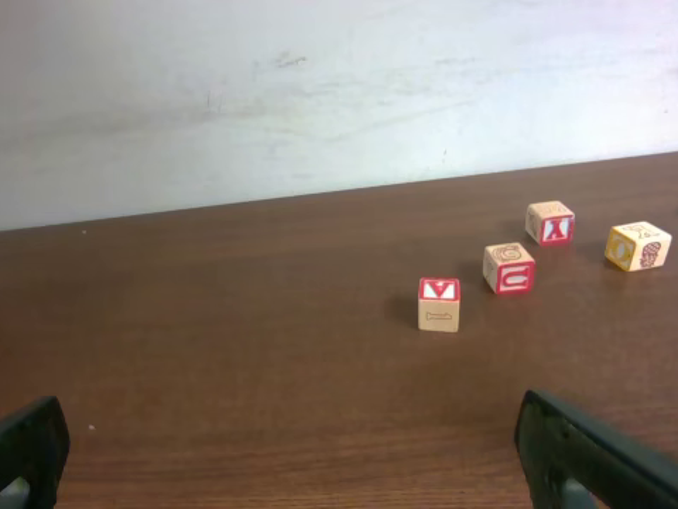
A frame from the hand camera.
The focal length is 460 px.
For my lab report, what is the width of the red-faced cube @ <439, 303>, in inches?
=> 1.2 in.
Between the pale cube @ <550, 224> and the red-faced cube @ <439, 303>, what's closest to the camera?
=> The red-faced cube.
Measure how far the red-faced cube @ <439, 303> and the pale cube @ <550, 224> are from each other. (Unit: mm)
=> 170 mm.
